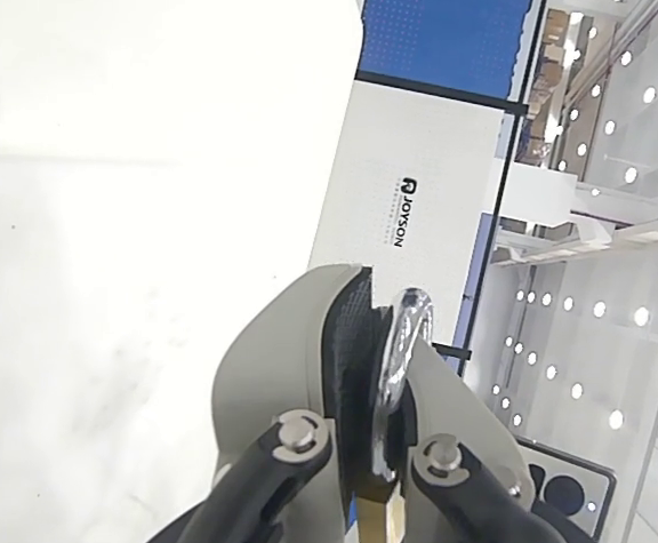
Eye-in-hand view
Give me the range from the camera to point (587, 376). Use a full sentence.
Point (587, 376) is at a depth of 300 inches.
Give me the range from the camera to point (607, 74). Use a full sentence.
Point (607, 74) is at a depth of 307 inches.
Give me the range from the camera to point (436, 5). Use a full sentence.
Point (436, 5) is at a depth of 124 inches.
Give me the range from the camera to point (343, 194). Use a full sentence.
Point (343, 194) is at a depth of 130 inches.
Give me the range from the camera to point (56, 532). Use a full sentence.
Point (56, 532) is at a depth of 11 inches.
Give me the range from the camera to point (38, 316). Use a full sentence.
Point (38, 316) is at a depth of 9 inches.
